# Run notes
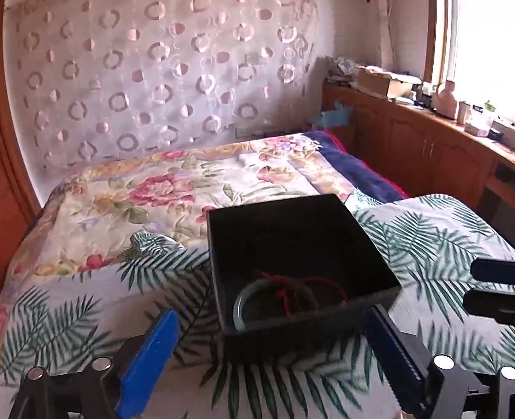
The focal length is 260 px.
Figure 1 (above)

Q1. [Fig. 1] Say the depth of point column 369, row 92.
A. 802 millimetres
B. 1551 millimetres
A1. B

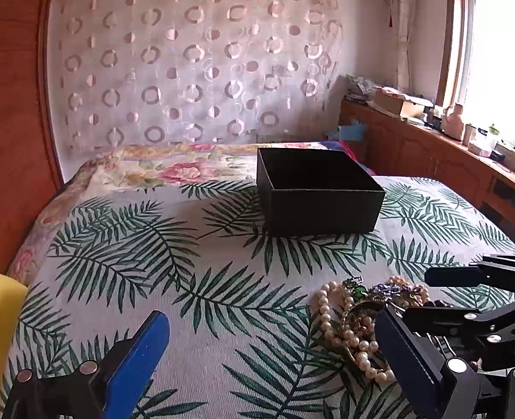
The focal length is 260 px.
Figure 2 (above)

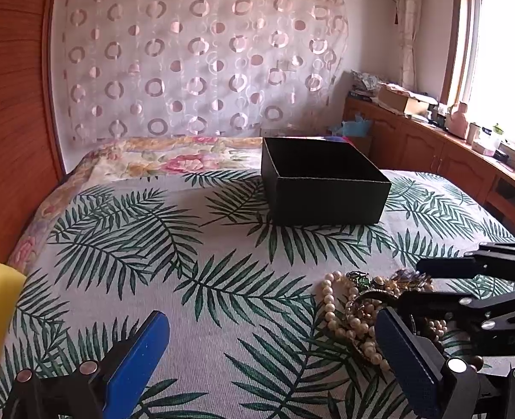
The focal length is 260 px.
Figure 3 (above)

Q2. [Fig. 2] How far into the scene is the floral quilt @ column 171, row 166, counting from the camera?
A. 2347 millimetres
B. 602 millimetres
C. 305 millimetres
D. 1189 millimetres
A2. D

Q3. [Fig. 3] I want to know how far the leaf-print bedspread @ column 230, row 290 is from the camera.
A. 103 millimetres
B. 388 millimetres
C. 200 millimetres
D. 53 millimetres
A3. C

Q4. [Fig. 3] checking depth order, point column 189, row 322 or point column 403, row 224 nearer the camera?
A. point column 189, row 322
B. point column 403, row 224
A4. A

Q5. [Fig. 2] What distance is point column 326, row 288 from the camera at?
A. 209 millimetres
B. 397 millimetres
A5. A

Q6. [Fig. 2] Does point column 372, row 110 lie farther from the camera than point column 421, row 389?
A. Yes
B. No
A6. A

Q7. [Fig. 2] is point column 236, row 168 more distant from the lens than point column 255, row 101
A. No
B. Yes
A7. A

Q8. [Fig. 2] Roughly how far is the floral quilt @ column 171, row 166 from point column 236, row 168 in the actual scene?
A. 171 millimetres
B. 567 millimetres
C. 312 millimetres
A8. C

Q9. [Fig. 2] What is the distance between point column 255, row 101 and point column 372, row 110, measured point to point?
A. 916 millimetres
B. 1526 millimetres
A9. A

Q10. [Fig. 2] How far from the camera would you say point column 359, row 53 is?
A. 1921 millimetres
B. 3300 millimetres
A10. A

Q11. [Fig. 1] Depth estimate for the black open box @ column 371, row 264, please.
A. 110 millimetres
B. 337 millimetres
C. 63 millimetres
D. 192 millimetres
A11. D

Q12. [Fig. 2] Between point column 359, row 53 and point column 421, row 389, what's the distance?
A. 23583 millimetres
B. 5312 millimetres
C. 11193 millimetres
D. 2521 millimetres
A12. D

